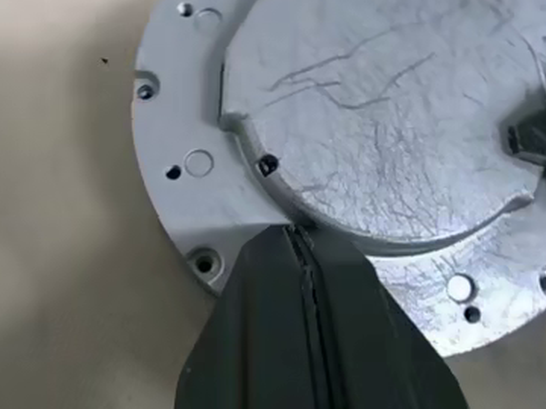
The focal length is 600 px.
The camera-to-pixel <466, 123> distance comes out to 4.5 in.
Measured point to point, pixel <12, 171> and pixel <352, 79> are 2.8 in apart.
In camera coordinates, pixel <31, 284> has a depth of 4.4 in.
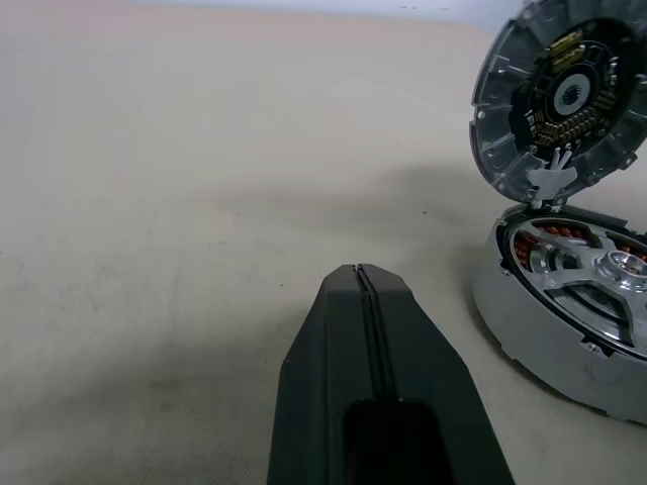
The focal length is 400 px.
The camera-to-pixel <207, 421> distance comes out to 4.2 in.
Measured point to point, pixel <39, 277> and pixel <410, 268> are 5.5 in apart.
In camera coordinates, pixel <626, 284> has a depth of 5.1 in.
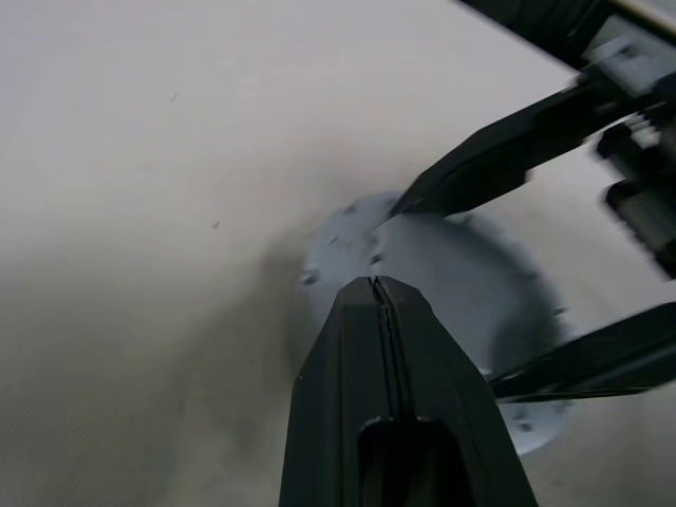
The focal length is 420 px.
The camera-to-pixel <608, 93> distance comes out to 5.1 in.
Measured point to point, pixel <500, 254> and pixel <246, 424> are 4.2 in apart.
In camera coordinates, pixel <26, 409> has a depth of 4.1 in.
